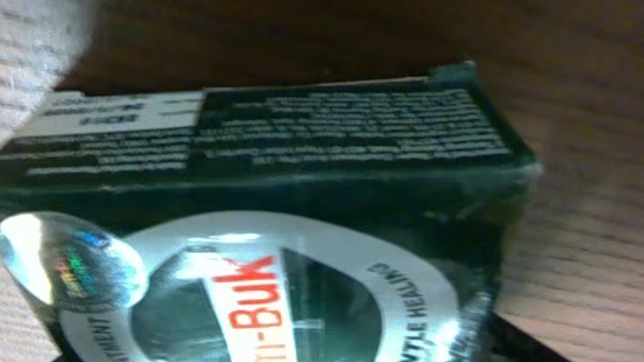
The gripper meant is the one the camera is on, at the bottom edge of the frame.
(1) What is the lateral distance, with direction, from the gripper tips to the packet at (251, 234)?
Solution: left by 0.002m
(2) In the wrist camera's image, what's the vertical gap between the packet at (251, 234) and the gripper's pointing direction?
Options: down by 0.046m | up by 0.046m
Solution: up by 0.046m
(3) Please tell me the depth of the packet at (251, 234) as seen from the camera.
Options: 0.024m | 0.006m | 0.011m | 0.049m
Solution: 0.049m
